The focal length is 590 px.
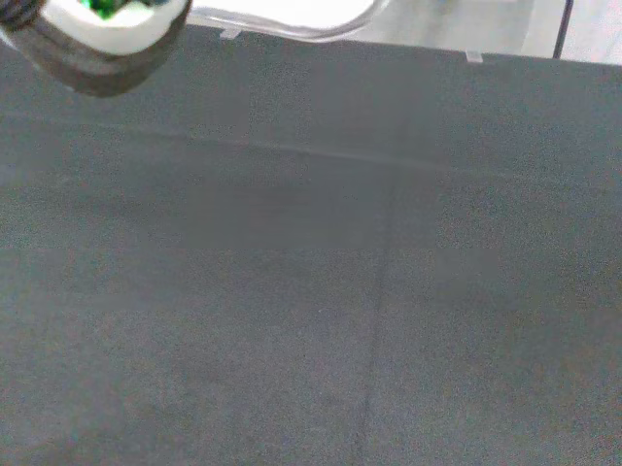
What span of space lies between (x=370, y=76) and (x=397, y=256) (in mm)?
311

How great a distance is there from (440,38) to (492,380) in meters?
0.864

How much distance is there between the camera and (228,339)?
294 mm

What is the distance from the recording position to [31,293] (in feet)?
1.035

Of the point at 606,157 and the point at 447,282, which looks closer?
the point at 447,282

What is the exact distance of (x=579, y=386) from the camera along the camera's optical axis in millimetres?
279

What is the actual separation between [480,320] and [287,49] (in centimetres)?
45.6

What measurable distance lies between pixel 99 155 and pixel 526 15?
0.782 metres

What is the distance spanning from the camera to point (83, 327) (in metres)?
0.296

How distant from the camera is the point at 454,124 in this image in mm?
521

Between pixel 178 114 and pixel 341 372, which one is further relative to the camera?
pixel 178 114

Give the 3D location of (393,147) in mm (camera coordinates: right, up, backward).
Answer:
(64, 70, -479)

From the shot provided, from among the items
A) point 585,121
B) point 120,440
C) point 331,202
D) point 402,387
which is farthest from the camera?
point 585,121

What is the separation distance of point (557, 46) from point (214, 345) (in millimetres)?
1441

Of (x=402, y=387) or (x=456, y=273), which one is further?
(x=456, y=273)

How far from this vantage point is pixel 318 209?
397 mm

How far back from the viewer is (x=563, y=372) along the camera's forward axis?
0.287 meters

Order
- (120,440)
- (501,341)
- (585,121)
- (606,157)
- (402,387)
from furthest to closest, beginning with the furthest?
(585,121), (606,157), (501,341), (402,387), (120,440)

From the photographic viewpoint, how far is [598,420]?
264mm

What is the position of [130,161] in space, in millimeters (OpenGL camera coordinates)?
(-135, 53, -440)

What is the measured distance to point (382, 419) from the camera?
0.850 feet

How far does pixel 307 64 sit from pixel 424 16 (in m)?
0.474

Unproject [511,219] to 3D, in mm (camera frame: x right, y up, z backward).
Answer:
(132, 9, -396)
